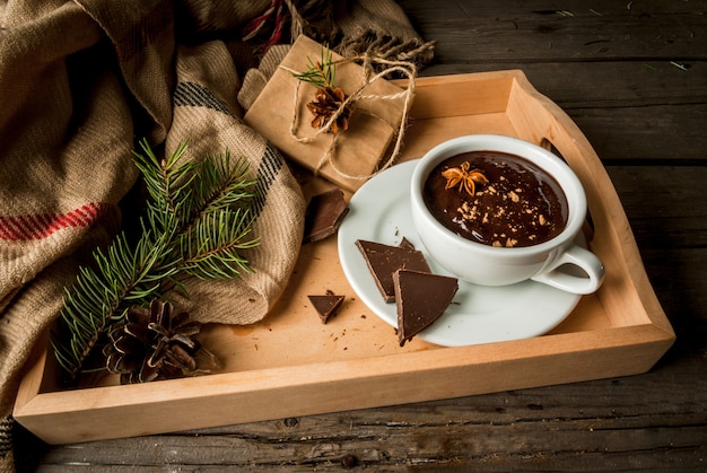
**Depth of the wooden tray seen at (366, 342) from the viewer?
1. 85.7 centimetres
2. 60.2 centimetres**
2

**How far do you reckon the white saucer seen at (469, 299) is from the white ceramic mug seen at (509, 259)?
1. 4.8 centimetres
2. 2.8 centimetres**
1

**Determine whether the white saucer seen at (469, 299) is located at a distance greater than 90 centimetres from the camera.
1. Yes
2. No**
2

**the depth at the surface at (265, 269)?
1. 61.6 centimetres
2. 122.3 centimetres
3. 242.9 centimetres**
1

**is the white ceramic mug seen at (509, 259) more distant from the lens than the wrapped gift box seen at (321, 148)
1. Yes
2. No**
2

